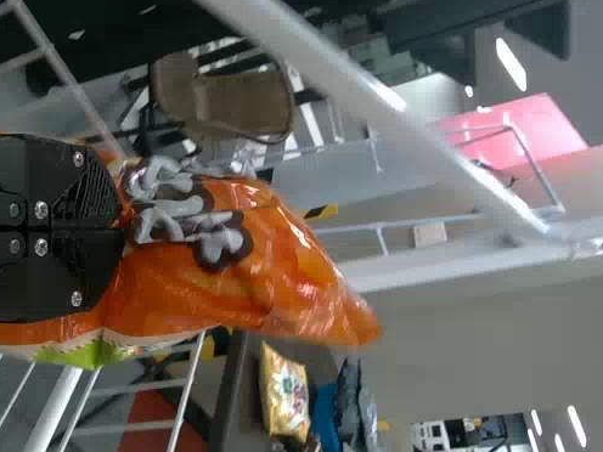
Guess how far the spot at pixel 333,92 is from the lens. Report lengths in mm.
224 millimeters
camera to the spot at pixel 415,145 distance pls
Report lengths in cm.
23.5 centimeters
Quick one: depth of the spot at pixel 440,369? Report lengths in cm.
182.8 centimeters
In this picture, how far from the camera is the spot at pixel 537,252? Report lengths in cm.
27.1 centimeters
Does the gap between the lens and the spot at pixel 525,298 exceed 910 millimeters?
Yes
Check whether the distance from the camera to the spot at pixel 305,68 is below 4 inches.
No
